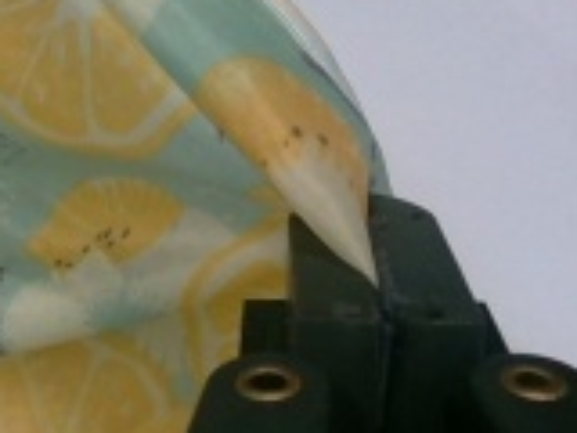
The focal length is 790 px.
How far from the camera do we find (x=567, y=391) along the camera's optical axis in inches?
2.76

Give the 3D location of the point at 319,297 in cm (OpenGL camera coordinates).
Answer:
(0.3, -0.8, -8.2)

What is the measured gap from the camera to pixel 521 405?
0.222 ft

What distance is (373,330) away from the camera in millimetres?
79

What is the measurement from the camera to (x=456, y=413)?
7.5cm

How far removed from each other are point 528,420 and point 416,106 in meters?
0.21

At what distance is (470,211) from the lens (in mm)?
248

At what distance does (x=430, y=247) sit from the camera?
9.4 cm

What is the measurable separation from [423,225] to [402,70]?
18.1 centimetres

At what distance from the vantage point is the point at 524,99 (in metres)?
0.27

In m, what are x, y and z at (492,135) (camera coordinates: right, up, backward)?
(0.069, 0.027, -0.264)

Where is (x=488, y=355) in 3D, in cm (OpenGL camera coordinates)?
(2.1, -1.5, -8.2)

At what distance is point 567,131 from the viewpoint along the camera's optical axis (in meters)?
0.27

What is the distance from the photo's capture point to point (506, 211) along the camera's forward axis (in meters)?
0.25
